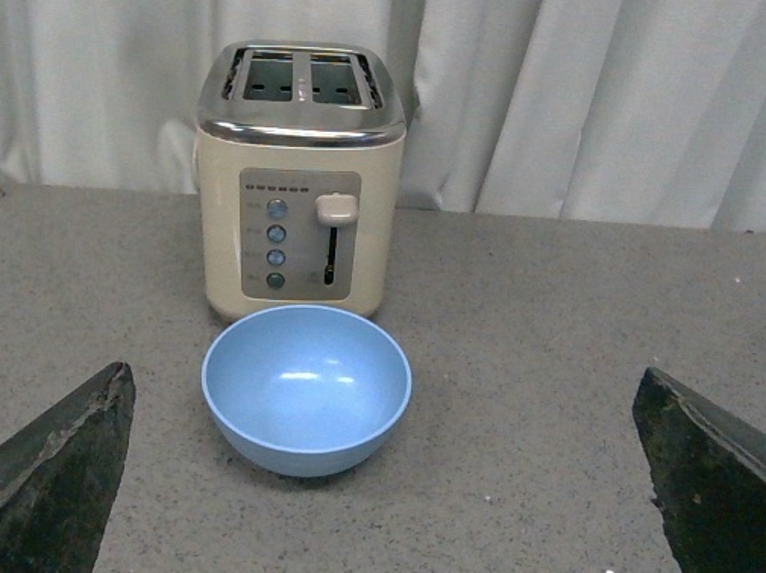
- On the screen, to get to the blue bowl located at (307, 390), which vertical direction does the cream toaster need to take?
- down
- Is the claw left of the blue bowl located at (307, 390)?
- no
- As pictured, is the cream toaster to the left or the right of the gripper fingers?
- left
